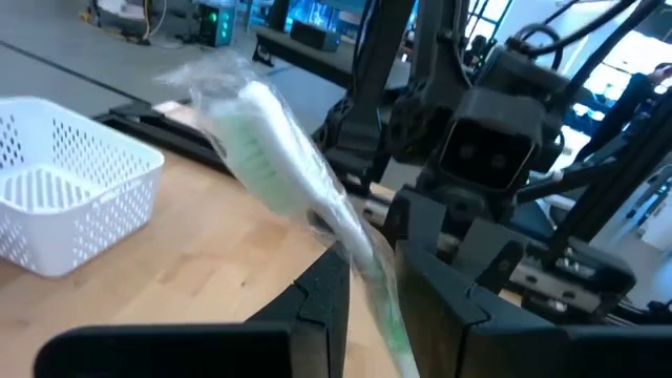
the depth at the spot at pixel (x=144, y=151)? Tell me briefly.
I'd say 38.8 cm.
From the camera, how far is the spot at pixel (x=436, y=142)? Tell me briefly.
30.3 cm, roughly.
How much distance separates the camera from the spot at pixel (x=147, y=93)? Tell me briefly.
The depth is 266.9 cm.
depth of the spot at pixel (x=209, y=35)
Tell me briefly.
423.7 cm or so.
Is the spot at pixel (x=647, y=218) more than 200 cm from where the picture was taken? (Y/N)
Y
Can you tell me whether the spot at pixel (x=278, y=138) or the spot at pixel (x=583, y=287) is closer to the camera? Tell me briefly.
The spot at pixel (x=278, y=138) is nearer.
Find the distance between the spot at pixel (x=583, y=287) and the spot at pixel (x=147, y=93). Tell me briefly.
I get 309.5 cm.
